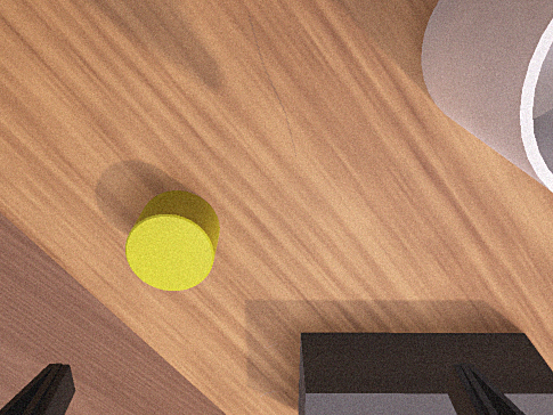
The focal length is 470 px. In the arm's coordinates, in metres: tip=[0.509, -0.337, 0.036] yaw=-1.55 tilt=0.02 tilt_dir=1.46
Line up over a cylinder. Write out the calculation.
Cylinder: at (173, 241)
Going straight down, the gripper lands at: (266, 209)
Error right in the image ≈ -0.040 m
Error up in the image ≈ -0.003 m
Image right, in the arm's axes = (cos(yaw), sin(yaw)) = (cos(-1.55), sin(-1.55)) = (0.021, -1.000)
Image up, in the arm's axes = (-sin(yaw), cos(yaw)) = (1.000, 0.021)
Move = error right × image right + error up × image up = -0.040 × (0.021, -1.000) + (-0.003) × (1.000, 0.021) = (-0.004, 0.040) m
Goal = tip + move = (0.509, -0.337) + (-0.004, 0.040) = (0.505, -0.297) m
Distance to move = √((-0.004)² + 0.040²) = 0.040 m
Already lined up (within 0.02 m)? 0.040 ≥ 0.02, so no
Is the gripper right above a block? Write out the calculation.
Block: at (405, 401)
Going straight down, the gripper lands at: (266, 209)
Error right in the image ≈ 0.065 m
Error up in the image ≈ -0.078 m
Image right, in the arm's axes = (cos(yaw), sin(yaw)) = (cos(-1.55), sin(-1.55)) = (0.021, -1.000)
Image up, in the arm's axes = (-sin(yaw), cos(yaw)) = (1.000, 0.021)
Move = error right × image right + error up × image up = 0.065 × (0.021, -1.000) + (-0.078) × (1.000, 0.021) = (-0.077, -0.067) m
Goal = tip + move = (0.509, -0.337) + (-0.077, -0.067) = (0.432, -0.404) m
Distance to move = √((-0.077)² + (-0.067)²) = 0.102 m
Lined up (within 0.02 m)? 0.102 ≥ 0.02, so no
